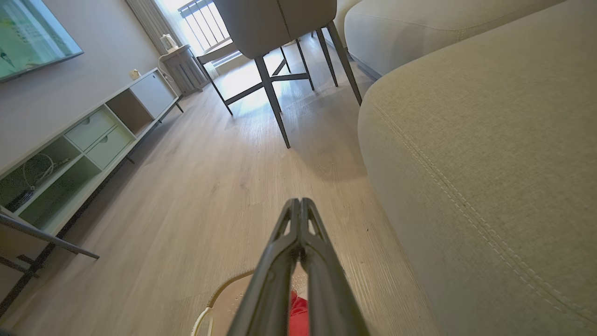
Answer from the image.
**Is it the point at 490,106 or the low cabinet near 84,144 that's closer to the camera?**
the point at 490,106

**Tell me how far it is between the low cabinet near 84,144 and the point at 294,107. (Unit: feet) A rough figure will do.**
roughly 5 feet

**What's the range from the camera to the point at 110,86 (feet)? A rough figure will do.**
roughly 7 feet

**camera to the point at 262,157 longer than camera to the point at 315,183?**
yes

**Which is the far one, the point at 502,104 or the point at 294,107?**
the point at 294,107

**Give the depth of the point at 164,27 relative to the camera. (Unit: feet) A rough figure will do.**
roughly 10 feet

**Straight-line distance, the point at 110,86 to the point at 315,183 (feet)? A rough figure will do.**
roughly 8 feet

